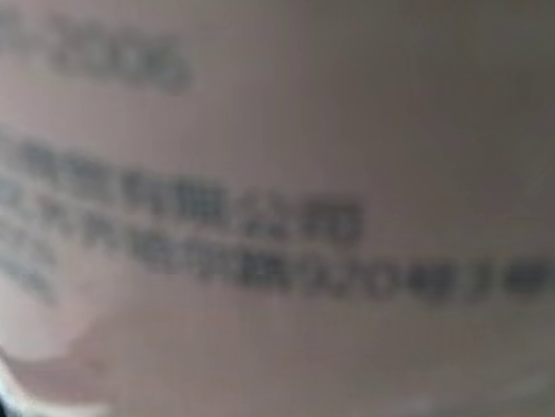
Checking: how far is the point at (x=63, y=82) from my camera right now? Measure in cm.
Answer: 5.2 cm
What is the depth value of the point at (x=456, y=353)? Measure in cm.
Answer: 5.7 cm
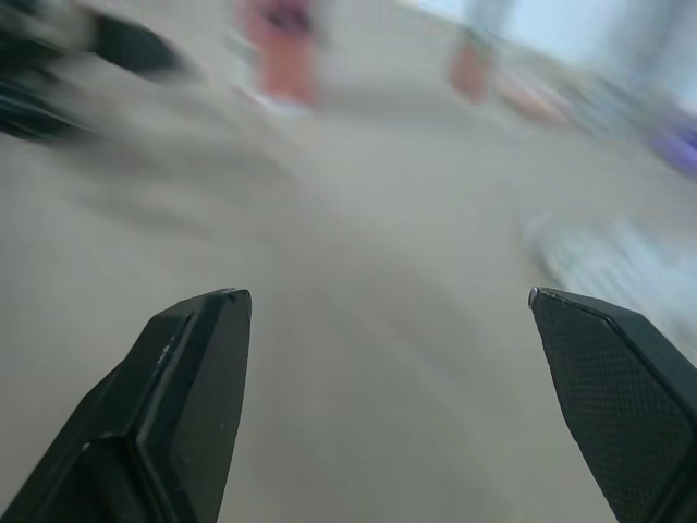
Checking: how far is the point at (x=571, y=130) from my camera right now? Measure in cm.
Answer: 46.5 cm
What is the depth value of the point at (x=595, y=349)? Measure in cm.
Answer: 7.7 cm
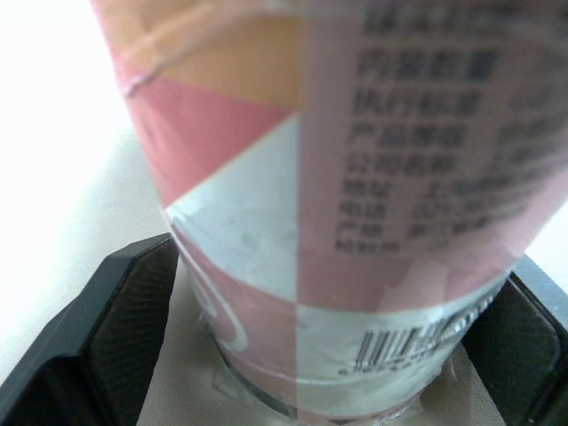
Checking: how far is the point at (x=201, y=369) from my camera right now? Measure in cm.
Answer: 7.9 cm
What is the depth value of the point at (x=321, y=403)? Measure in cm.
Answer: 6.3 cm
